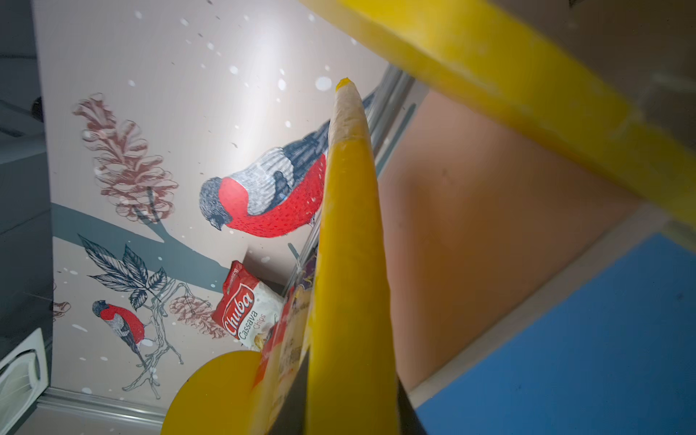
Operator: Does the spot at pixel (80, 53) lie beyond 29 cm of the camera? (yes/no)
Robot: yes
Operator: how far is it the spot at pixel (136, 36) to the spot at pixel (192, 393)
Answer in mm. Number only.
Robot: 529
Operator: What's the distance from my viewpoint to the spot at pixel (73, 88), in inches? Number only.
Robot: 16.5
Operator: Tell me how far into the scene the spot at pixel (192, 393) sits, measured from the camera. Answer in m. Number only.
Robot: 0.372
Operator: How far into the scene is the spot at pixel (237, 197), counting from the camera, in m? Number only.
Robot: 0.517
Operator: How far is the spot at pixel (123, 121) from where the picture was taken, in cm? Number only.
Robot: 44.4
